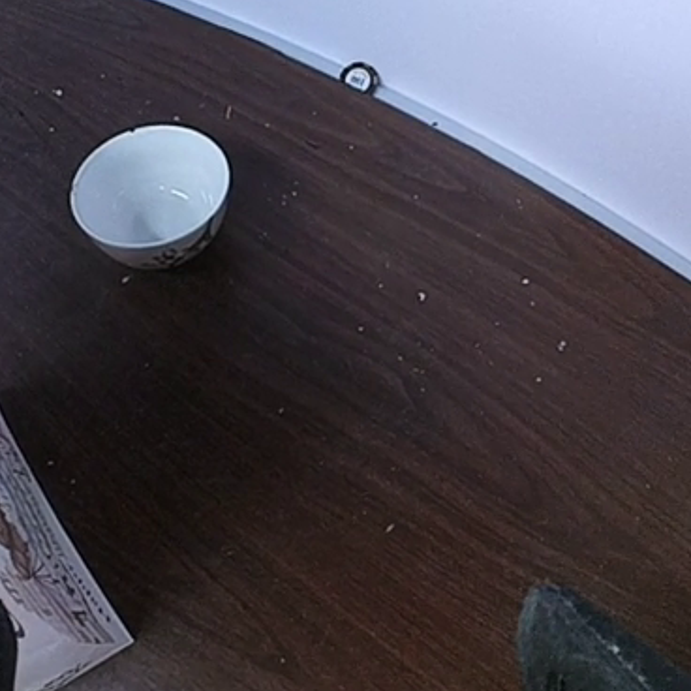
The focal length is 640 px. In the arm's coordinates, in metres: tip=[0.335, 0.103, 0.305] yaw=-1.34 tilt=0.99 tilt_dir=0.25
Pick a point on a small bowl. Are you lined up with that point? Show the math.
Small bowl: pixel (149, 190)
Going straight down, the gripper lands at: (284, 655)
Offset right in the image ~ -0.097 m
Offset up in the image ~ 0.338 m
Image right, in the arm's axes = (cos(yaw), sin(yaw)) = (cos(-1.34), sin(-1.34)) = (0.229, -0.973)
Image up, in the arm's axes = (-sin(yaw), cos(yaw)) = (0.973, 0.229)
Move = offset right * image right + offset up * image up = -0.097 * (0.229, -0.973) + 0.338 * (0.973, 0.229) = (0.307, 0.172) m
New position = tip + move = (0.335, 0.103) + (0.307, 0.172) = (0.642, 0.275) m
Length of the move = sqrt(0.307**2 + 0.172**2) = 0.352 m
Lined up (within 0.02 m)? 0.352 >= 0.02, so no
